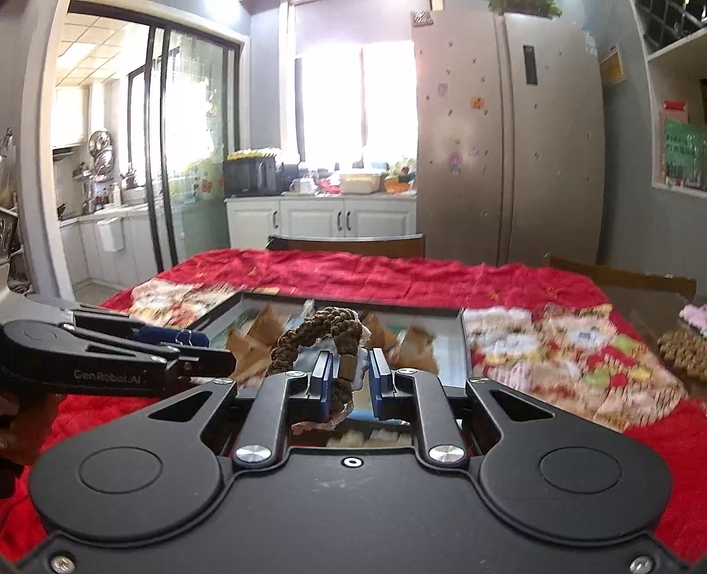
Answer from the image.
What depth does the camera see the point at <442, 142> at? 133.3 cm
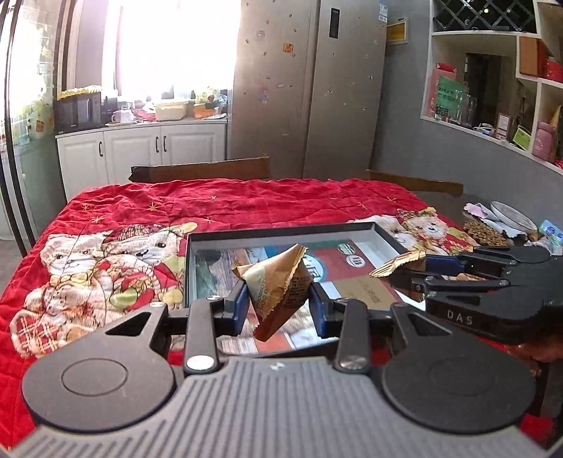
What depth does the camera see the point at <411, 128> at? 129.3 cm
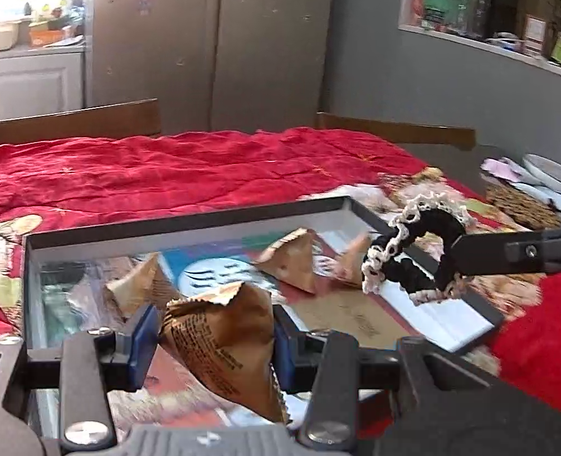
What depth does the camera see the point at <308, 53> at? 153.7 cm
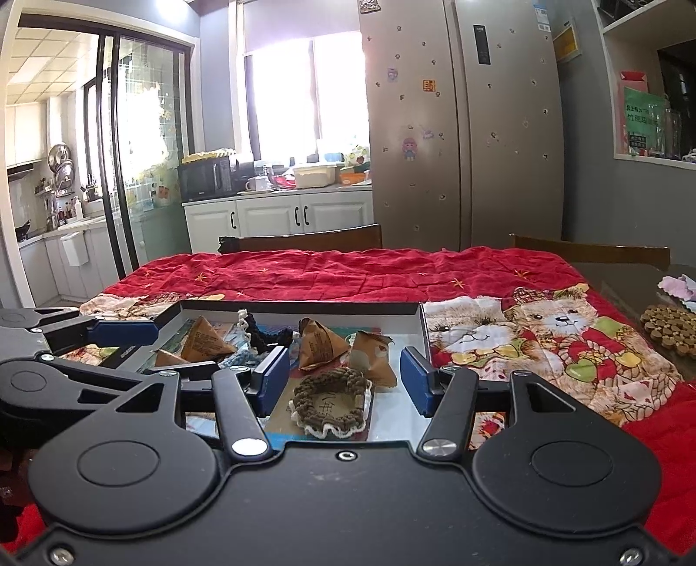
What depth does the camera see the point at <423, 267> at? 55.7 cm
